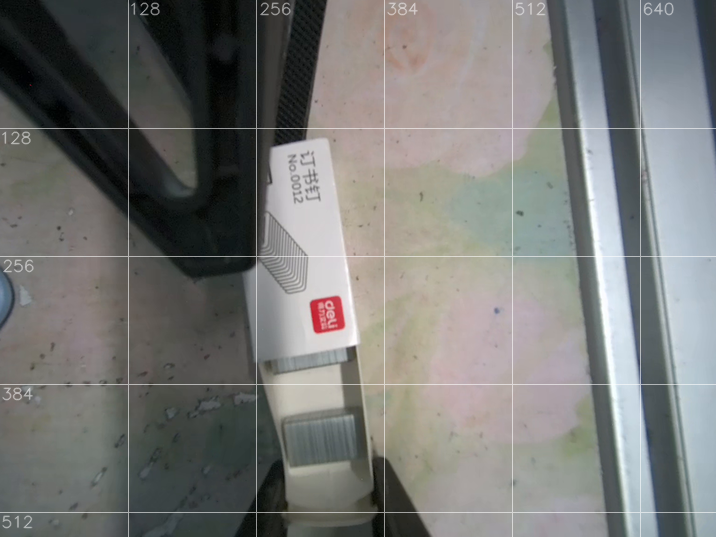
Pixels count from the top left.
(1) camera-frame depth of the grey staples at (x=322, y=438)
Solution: around 85 mm
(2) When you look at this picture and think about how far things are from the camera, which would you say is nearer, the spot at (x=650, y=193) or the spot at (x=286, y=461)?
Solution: the spot at (x=286, y=461)
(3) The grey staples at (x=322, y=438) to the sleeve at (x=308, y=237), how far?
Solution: around 52 mm
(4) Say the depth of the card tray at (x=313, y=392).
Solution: around 89 mm
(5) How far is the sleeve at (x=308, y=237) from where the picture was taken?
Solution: around 85 mm
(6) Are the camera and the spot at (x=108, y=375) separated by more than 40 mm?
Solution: yes
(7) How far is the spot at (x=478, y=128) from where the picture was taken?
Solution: around 110 mm
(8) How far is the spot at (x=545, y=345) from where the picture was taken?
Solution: around 103 mm
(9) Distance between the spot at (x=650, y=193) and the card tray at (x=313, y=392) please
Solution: around 120 mm
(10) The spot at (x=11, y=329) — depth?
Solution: around 96 mm
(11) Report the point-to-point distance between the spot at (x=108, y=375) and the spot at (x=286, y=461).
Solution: around 67 mm
